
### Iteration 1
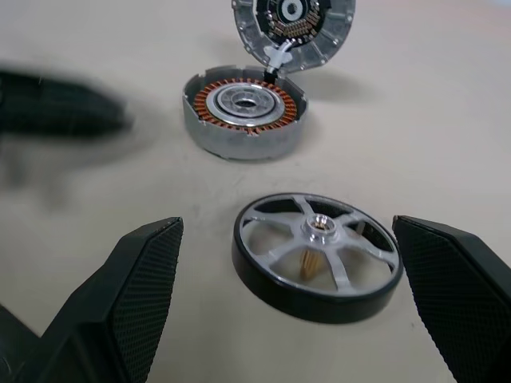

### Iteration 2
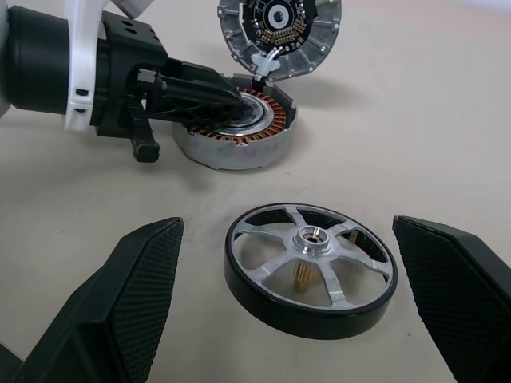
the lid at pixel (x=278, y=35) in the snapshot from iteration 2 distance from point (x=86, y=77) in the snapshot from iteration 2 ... 15 cm

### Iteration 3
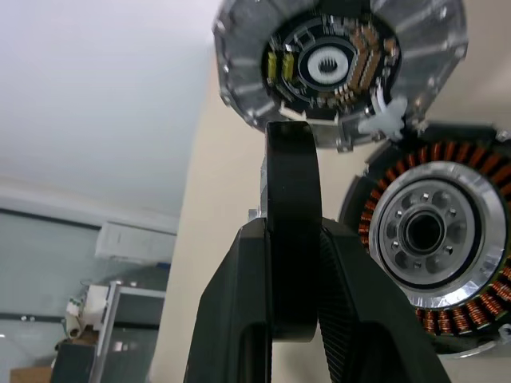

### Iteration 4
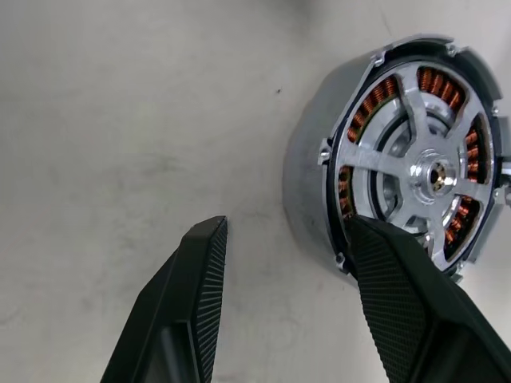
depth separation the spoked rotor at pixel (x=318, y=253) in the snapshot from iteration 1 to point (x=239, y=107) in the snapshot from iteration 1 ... 7 cm
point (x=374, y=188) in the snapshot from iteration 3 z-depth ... 16 cm
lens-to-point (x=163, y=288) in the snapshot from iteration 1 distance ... 8 cm
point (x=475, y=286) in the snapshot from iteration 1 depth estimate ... 7 cm
